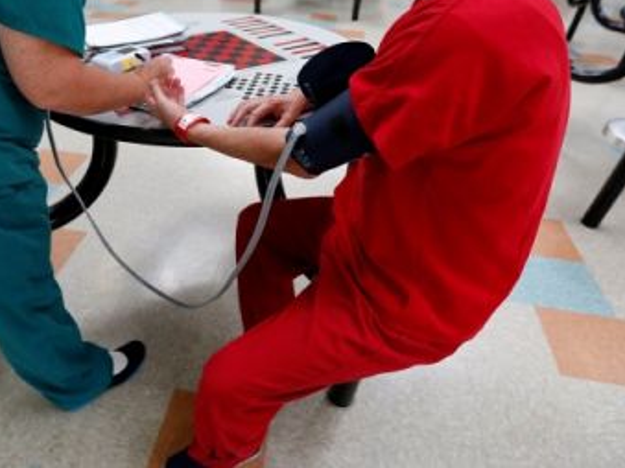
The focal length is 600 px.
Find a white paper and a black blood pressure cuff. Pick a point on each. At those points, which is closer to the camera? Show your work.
White paper: pixel (133, 30), depth: about 171.1 cm
Black blood pressure cuff: pixel (329, 137), depth: about 103.3 cm
Depths: 103.3 < 171.1
Answer: black blood pressure cuff
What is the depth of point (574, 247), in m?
2.334
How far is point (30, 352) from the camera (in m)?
1.384
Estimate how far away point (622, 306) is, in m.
2.046
